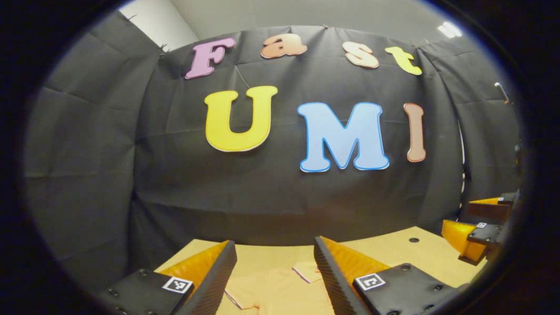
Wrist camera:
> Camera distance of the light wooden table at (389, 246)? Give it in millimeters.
518
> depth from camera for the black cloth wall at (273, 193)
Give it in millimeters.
687
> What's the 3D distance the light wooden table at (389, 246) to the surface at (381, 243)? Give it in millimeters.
47
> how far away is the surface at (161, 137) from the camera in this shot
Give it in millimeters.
759
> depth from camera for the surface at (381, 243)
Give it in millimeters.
562
